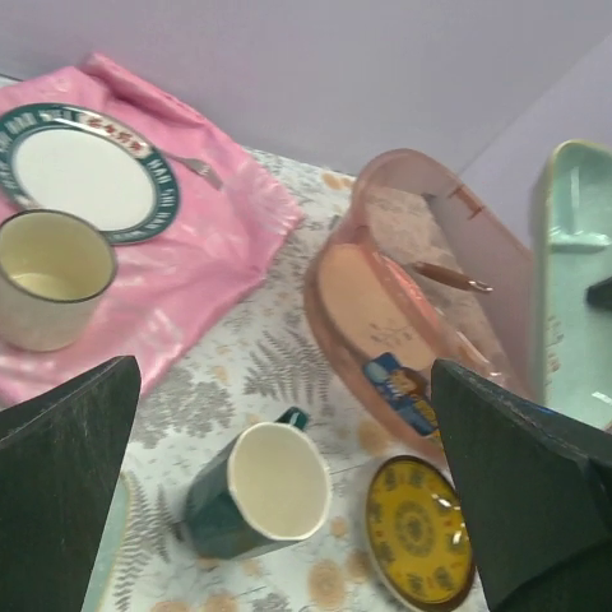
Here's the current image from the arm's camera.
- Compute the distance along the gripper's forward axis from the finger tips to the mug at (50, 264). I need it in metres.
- 0.207 m more.
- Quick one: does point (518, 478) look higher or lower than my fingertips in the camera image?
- Point (518, 478) is lower in the camera image.
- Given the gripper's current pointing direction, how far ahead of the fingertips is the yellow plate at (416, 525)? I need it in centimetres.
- The yellow plate at (416, 525): 7.9 cm.
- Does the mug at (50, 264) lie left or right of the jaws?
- The mug at (50, 264)? left.
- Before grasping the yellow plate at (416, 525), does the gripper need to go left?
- no
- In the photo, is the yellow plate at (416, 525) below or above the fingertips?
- In the photo, the yellow plate at (416, 525) is below the fingertips.
